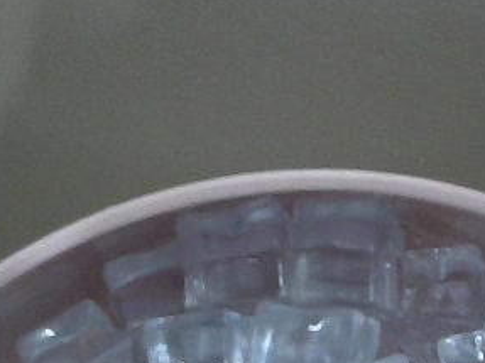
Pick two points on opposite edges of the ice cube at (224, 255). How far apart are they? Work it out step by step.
Physical span ≈ 2.2 cm
Endpoints: (181, 255), (279, 255)
Span in the image = 279 − 181 = 98 px
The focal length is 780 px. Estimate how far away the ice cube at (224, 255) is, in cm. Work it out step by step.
Distance = focal length × physical span / span in the image = 780 × 2.2 / 98 = 17.5 cm
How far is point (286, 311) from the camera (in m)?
0.172
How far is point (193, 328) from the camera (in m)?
0.173
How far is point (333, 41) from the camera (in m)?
0.232
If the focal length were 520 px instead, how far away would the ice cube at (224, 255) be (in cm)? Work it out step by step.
Distance = focal length × physical span / span in the image = 520 × 2.2 / 98 = 11.7 cm
